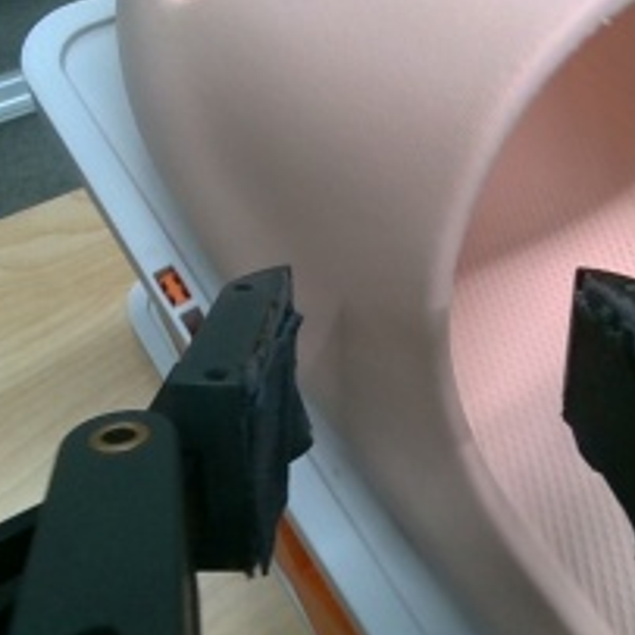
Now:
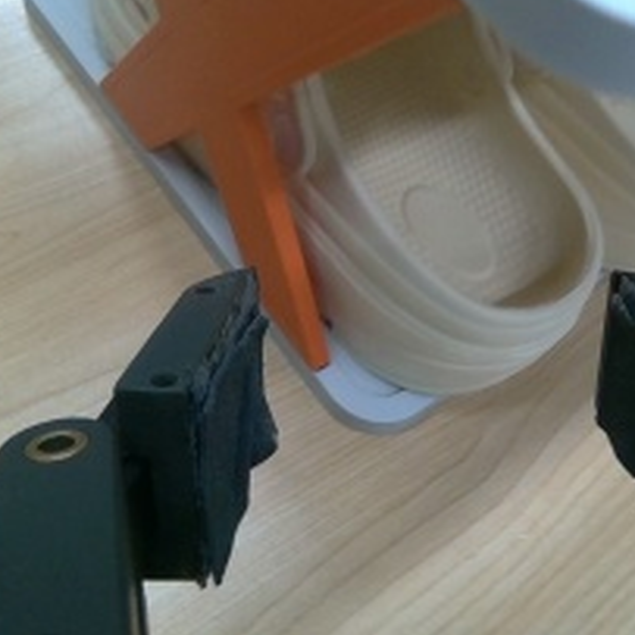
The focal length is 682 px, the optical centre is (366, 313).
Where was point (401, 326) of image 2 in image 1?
out of view
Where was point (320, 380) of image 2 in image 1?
out of view
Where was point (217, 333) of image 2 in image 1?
on the gripper
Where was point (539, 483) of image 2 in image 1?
out of view
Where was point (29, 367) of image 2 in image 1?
out of view
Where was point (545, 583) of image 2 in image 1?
out of view
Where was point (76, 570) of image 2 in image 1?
on the gripper
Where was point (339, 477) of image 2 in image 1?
out of view
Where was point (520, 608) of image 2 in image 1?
out of view
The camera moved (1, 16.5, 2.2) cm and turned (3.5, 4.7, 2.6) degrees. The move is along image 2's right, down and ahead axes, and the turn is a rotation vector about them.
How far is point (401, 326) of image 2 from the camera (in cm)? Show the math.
Same point in image 1: out of view, so can't triangulate
Depth ≈ 20.4 cm
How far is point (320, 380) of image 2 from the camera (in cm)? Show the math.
Same point in image 1: out of view, so can't triangulate
Depth ≈ 22.7 cm
